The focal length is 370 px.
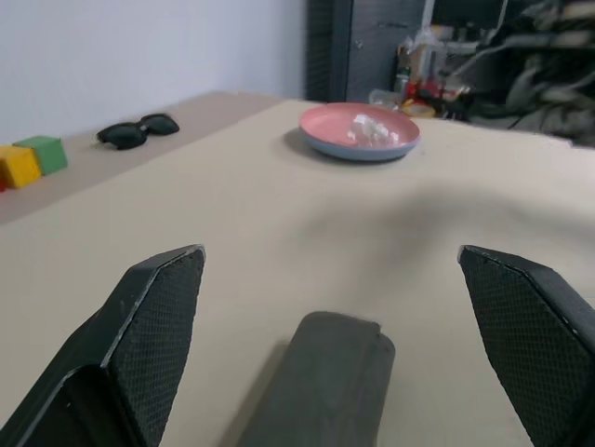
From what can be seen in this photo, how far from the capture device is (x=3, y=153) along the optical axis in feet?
1.424

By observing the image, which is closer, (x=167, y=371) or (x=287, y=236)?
(x=167, y=371)

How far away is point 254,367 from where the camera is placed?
232 mm

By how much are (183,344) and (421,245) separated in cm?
30.5

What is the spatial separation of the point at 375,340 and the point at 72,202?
376mm

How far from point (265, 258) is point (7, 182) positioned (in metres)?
0.351

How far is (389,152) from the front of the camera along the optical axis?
52.1cm

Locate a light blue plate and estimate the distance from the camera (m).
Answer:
(359,155), 0.516 m

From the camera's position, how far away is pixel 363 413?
7.37 inches

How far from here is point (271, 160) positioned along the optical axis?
53.2cm

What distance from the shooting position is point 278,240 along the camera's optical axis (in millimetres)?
356

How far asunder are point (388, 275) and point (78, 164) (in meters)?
0.453

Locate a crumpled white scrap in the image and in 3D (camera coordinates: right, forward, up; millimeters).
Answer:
(372,126), at (126, 633, 172)

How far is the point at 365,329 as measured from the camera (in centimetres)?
22.1

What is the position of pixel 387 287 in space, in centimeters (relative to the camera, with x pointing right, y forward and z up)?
(7.2, 30.0, -5.0)

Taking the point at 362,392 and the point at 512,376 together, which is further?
the point at 362,392

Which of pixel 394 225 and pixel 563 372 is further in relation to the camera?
pixel 394 225

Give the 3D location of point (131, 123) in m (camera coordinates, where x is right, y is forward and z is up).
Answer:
(-0.274, 0.594, 0.167)

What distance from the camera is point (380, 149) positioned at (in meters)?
0.515
